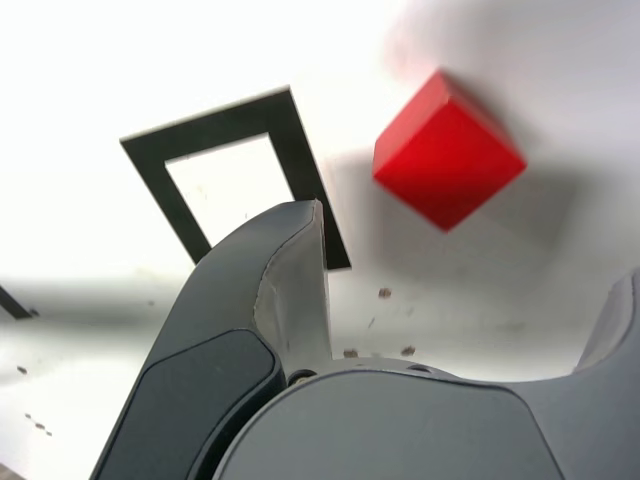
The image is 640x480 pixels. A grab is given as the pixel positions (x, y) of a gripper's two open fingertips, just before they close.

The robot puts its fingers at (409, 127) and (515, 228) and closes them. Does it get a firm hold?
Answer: No

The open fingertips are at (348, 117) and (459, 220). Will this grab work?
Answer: Yes

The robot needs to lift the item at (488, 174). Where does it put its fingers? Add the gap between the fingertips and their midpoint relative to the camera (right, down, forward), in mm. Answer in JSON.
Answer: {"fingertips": [[387, 194], [504, 73]], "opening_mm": 68, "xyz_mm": [52, -43, 167]}

